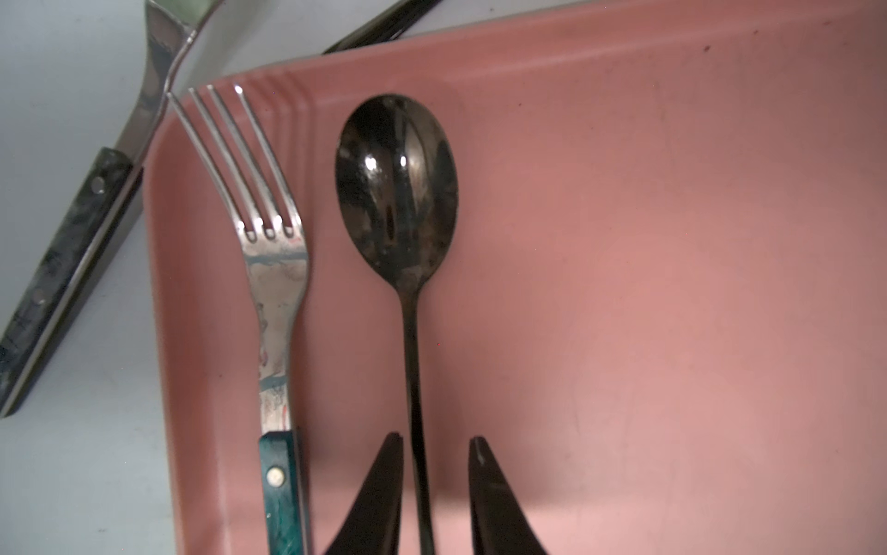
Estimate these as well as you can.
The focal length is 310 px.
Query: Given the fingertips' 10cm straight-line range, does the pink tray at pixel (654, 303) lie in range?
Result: Yes
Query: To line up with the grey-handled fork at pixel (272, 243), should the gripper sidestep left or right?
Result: left
